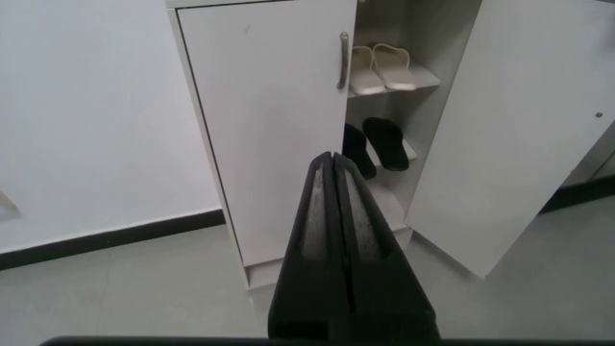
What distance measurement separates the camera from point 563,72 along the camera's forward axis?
0.412 m

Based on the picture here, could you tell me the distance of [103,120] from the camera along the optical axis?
0.643 metres

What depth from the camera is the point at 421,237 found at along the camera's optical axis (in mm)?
923

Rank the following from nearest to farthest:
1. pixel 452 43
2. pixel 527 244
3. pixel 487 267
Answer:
pixel 452 43 < pixel 487 267 < pixel 527 244

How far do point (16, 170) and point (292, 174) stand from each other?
603mm

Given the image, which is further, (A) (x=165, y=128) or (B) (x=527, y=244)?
(B) (x=527, y=244)

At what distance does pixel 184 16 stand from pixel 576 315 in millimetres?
1059

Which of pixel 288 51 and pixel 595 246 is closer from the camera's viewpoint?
pixel 288 51

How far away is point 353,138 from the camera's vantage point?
71.8 cm

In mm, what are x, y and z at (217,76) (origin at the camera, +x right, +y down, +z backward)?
(-109, -123, -388)

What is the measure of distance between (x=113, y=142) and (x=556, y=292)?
3.779 ft

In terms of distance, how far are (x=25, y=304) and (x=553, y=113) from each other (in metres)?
1.168

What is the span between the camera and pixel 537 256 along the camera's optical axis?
2.940ft

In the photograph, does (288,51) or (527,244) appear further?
(527,244)

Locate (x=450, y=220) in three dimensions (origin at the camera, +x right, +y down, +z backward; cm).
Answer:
(30.8, 9.5, -67.6)

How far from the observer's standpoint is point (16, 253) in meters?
0.809

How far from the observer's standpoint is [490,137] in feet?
1.732

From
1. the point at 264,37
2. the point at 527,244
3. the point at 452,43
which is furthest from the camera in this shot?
the point at 527,244

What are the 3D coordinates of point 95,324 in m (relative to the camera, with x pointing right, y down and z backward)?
(-0.503, 0.353, -0.746)

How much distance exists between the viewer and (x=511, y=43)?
44.1 centimetres

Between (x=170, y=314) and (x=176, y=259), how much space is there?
14.5 cm

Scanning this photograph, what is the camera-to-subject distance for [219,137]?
44.8cm

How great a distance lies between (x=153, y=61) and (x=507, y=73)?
0.604 m
